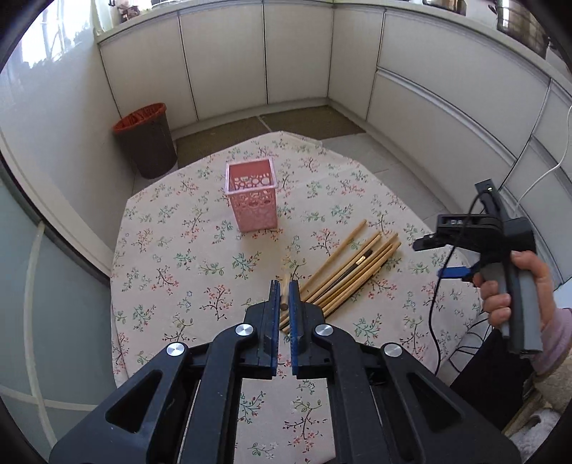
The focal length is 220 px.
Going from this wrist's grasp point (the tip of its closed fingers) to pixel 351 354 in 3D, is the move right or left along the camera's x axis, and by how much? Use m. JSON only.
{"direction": "right", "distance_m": 0.022}

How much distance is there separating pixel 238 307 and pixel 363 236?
0.799ft

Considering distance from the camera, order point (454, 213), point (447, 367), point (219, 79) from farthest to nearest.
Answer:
point (219, 79) > point (454, 213) > point (447, 367)

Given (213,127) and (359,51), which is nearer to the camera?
(359,51)

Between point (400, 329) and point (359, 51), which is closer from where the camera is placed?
point (400, 329)

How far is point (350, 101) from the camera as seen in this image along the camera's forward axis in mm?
1045

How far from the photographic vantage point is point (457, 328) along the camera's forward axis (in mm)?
267

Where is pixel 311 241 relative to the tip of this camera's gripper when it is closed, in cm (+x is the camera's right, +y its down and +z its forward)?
(4.4, -2.0, 24.3)

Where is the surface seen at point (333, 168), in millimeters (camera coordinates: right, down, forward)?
(110, -150, 491)

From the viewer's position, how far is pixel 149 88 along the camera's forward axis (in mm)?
744

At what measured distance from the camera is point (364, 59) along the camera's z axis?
776mm

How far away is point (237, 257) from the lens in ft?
1.17

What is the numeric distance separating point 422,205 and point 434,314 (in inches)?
25.13

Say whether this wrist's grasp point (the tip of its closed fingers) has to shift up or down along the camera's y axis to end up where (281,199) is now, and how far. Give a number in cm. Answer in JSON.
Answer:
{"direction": "up", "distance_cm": 10.0}

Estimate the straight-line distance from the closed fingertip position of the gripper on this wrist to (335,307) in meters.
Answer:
0.20

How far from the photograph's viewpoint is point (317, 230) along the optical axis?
1.274ft

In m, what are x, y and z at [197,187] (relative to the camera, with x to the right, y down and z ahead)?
(-0.194, -0.101, 0.450)

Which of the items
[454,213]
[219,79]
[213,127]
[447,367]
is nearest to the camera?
[447,367]

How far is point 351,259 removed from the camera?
0.35m

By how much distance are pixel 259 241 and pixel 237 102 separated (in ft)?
3.34

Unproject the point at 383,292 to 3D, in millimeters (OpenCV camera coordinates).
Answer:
(155, 95, 317)

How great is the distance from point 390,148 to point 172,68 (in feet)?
3.77

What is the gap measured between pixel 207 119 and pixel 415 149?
1069mm

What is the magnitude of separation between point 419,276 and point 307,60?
1.23 meters

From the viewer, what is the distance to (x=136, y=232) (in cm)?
38.8

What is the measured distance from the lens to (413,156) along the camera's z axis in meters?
0.82

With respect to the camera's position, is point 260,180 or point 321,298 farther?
point 260,180
